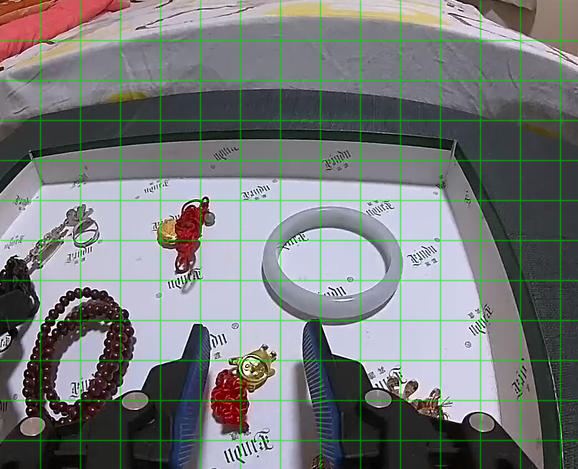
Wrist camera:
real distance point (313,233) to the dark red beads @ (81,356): 5.3 inches
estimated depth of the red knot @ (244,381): 4.9 inches
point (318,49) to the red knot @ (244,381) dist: 14.8 inches
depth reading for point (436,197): 8.3 inches
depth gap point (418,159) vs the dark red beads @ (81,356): 2.9 inches
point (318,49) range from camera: 14.7 inches
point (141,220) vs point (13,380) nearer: point (13,380)
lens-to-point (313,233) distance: 7.5 inches
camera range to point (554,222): 7.9 inches
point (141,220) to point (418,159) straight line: 7.0 inches
